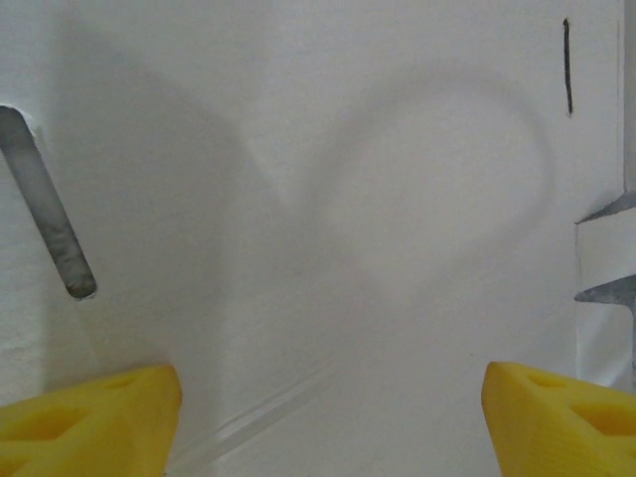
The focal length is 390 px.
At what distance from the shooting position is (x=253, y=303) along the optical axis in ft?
0.34

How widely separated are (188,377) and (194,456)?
23 mm

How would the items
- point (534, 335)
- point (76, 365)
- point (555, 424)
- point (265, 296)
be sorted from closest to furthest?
point (555, 424) → point (76, 365) → point (265, 296) → point (534, 335)

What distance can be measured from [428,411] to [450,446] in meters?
0.03

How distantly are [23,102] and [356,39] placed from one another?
0.269 feet

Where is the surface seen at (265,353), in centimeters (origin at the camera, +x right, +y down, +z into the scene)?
(-1.6, 3.2, 10.9)

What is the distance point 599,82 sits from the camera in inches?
7.18

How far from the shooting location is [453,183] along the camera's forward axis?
0.457 feet

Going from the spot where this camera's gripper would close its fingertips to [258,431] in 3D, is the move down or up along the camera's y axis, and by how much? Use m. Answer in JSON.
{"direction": "down", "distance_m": 0.020}

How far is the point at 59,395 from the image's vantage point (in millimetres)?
74

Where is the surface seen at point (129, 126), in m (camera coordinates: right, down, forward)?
(-0.042, -0.024, 0.084)

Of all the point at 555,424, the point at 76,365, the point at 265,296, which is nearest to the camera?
the point at 555,424

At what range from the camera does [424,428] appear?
0.15 meters

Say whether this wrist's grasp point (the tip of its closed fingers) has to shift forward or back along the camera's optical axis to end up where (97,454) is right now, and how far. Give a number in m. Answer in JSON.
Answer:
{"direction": "back", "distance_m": 0.030}

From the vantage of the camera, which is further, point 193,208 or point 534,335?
point 534,335

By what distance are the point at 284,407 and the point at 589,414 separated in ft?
0.25

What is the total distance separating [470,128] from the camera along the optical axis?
0.14 m

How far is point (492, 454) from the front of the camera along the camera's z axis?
7.03 inches

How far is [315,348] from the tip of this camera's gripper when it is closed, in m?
0.03

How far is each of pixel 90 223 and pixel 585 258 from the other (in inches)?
8.57

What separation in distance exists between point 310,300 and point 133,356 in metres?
0.05

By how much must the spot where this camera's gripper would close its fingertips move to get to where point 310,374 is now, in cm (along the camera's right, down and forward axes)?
(-0.5, 0.6, 2.5)

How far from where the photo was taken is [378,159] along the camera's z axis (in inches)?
4.73

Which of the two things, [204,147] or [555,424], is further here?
[204,147]

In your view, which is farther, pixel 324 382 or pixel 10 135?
pixel 324 382

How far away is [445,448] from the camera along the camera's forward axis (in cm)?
15.8

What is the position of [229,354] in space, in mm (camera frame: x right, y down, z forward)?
(-25, 31, 103)
